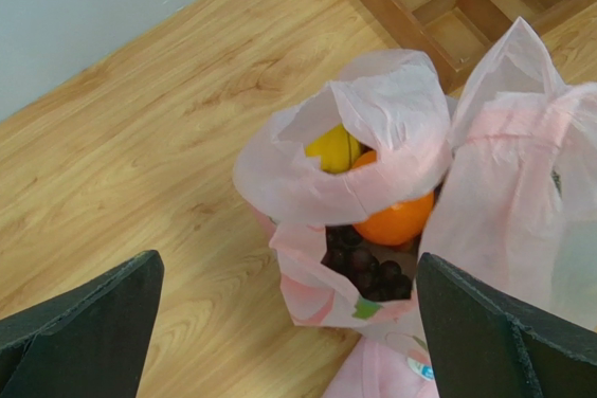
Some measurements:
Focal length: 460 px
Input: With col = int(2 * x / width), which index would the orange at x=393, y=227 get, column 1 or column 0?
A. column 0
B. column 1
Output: B
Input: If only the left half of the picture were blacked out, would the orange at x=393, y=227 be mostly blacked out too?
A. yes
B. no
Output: B
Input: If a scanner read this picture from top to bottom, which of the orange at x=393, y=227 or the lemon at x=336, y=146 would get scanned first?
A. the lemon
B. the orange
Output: A
